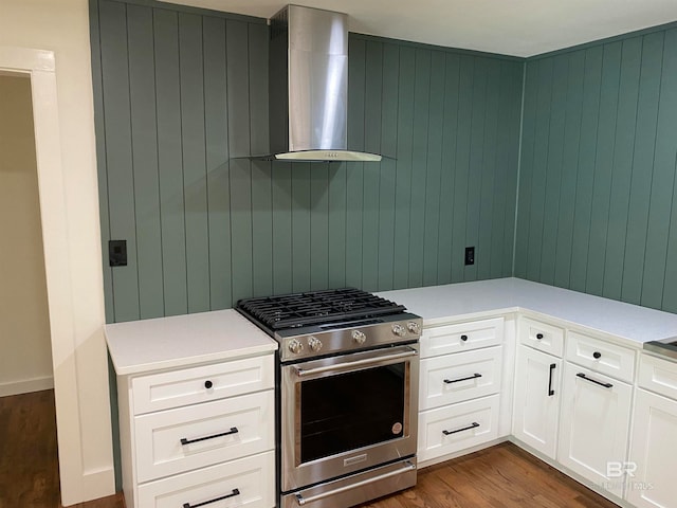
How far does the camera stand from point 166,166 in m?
2.48

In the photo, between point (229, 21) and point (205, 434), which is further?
point (229, 21)

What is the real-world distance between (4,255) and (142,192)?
65.6 inches

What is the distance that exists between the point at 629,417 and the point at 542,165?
5.47 feet

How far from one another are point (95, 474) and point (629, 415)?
2.45 m

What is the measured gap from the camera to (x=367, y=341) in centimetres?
233

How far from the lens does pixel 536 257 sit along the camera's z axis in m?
3.46

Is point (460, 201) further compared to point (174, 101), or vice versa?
point (460, 201)

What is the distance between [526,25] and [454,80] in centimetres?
58

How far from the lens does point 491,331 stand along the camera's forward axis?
279cm

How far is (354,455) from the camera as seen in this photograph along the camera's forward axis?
7.84 ft

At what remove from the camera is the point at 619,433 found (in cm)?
235

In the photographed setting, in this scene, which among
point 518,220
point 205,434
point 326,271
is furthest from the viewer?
point 518,220

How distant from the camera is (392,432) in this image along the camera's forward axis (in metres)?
2.49

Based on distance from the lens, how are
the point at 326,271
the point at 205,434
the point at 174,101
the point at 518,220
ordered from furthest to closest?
the point at 518,220, the point at 326,271, the point at 174,101, the point at 205,434

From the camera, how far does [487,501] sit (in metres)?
2.49

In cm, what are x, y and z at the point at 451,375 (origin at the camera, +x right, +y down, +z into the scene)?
(58, 62, 270)

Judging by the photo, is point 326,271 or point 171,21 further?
point 326,271

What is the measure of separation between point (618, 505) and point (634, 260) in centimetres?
125

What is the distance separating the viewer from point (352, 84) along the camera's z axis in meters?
2.87

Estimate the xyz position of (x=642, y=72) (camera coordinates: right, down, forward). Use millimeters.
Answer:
(1597, -953, 2770)

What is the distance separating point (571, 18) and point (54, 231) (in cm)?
260

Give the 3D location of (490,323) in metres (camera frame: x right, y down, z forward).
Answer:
(0.80, 0.36, 2.78)
